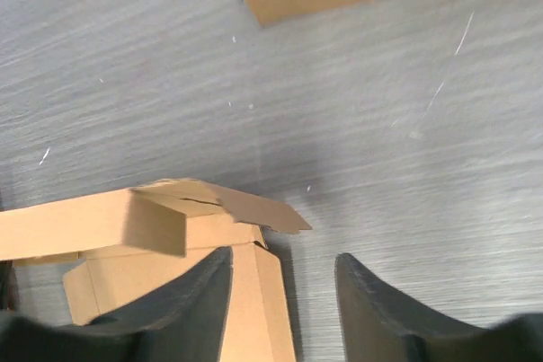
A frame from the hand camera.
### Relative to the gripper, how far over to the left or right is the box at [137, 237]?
left 69 mm

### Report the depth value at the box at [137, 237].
approximately 166 mm

